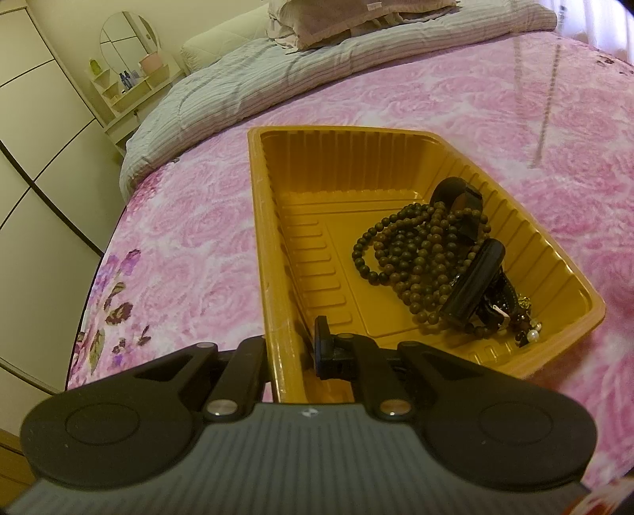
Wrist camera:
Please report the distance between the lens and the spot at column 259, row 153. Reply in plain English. About 8 inches from the camera.
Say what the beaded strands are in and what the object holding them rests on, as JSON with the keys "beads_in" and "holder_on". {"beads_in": "yellow plastic basket", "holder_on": "bed"}
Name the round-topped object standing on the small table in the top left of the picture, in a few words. a mirror
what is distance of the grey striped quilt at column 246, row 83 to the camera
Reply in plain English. It's roughly 25 inches from the lens.
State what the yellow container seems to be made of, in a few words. plastic
